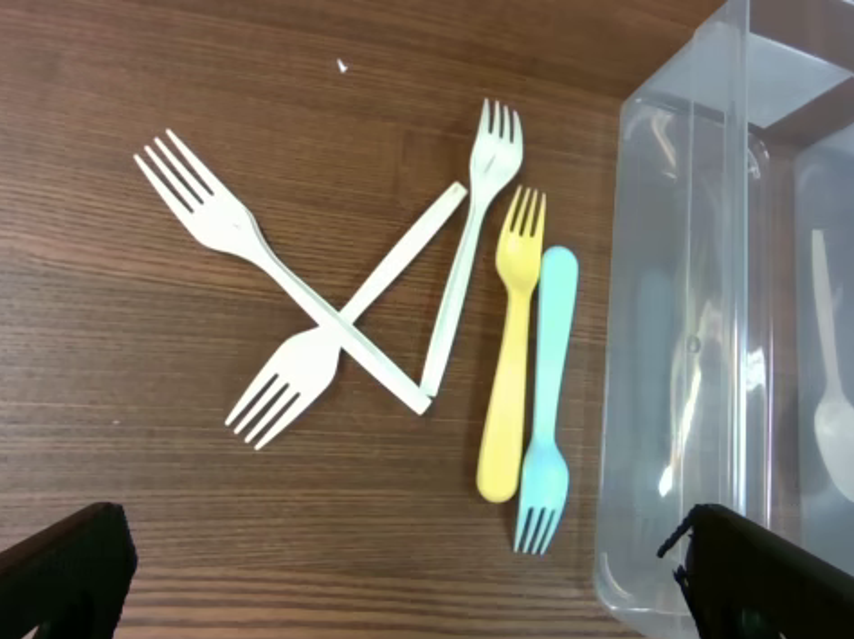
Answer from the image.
| the yellow fork seen at (521,236) depth along approach from the gripper tips | 23 centimeters |
| TCP lateral offset to the light blue fork seen at (545,486) | 7 centimeters right |
| forward gripper travel left to the light blue fork seen at (545,486) | 15 centimeters |
| the white utensil seen at (296,375) L-R distance from jaws | 5 centimeters left |
| range to the white utensil seen at (296,375) | 25 centimeters |
| the yellow fork seen at (521,236) lateral offset relative to the gripper | 6 centimeters right |
